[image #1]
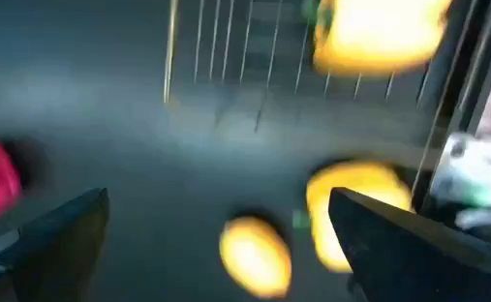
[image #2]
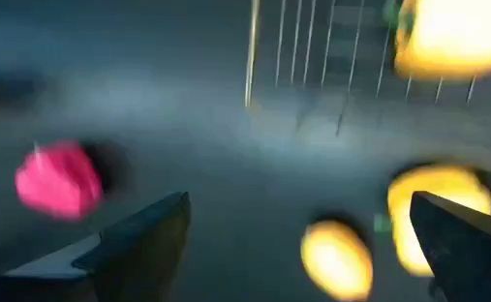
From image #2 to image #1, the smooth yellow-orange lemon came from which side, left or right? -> right
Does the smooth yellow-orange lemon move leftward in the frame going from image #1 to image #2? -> no
